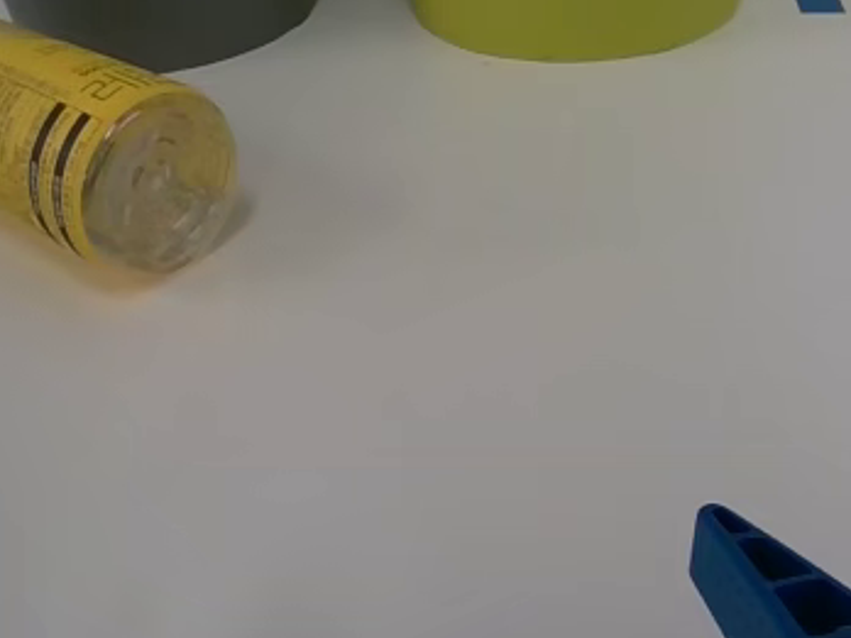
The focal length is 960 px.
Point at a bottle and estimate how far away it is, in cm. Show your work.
Location: (42, 135)
Edges: (12, 219), (75, 47)
Size in pixels = sqrt((75 - 12)^2 + (219 - 47)^2) = 183 px
Physical size: about 6.0 cm
Distance from the camera = focal length * physical size / size in pixels = 960 * 6.0 / 183 = 31.5 cm
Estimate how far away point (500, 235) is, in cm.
31.7
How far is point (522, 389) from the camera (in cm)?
25.9
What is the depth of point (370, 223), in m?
0.330
